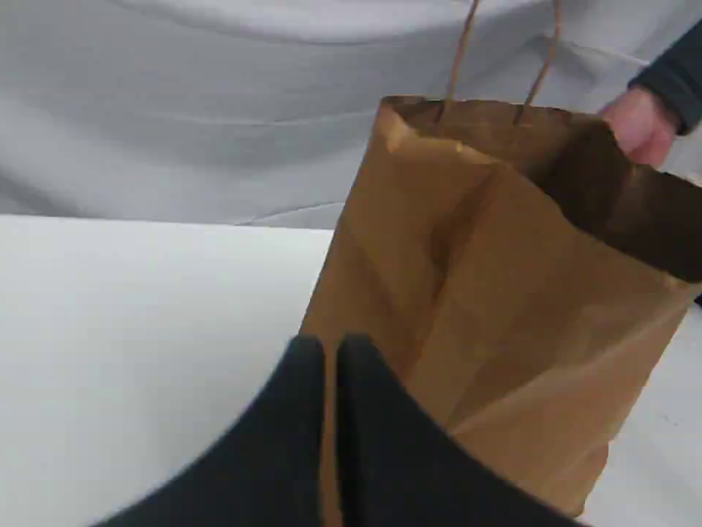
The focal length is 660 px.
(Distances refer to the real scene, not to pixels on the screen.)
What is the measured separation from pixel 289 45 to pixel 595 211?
35.22 inches

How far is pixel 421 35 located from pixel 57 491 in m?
1.15

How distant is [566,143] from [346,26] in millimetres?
882

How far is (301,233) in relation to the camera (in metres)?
0.80

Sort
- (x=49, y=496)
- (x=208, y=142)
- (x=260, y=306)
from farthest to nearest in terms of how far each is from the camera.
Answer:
(x=208, y=142) > (x=260, y=306) > (x=49, y=496)

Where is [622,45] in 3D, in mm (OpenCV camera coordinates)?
(633, -510, 1547)

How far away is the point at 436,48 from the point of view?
1.37m

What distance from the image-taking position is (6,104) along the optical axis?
1.06 m

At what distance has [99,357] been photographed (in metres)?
0.51

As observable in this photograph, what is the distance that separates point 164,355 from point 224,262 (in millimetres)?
171

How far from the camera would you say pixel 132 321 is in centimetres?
57.0

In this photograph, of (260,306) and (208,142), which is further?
(208,142)

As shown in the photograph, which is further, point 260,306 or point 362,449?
point 260,306

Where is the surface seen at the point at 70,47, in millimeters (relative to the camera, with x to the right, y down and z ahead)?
(-454, -349, 1040)

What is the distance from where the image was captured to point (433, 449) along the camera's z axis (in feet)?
0.27

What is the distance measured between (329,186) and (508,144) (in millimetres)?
1035

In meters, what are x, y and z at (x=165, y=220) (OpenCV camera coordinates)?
(-0.377, -0.087, 1.327)

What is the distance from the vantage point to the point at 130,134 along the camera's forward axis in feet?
3.88

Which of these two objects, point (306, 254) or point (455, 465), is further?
point (306, 254)

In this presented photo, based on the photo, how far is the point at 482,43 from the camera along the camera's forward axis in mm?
1405

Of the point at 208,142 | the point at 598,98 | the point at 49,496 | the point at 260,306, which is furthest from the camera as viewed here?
the point at 598,98

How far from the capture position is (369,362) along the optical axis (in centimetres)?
10.7

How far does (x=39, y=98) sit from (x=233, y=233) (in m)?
0.55
